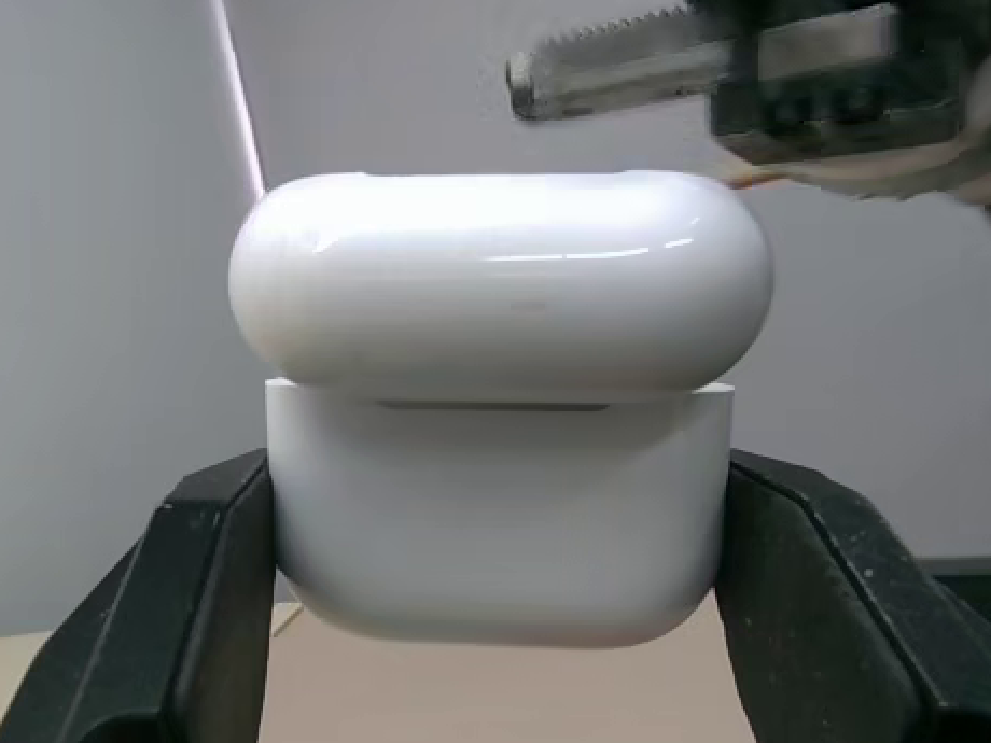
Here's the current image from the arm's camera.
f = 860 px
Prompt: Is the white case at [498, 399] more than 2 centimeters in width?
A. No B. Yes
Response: B. Yes

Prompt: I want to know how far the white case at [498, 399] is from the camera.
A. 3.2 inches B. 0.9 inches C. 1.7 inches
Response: A. 3.2 inches

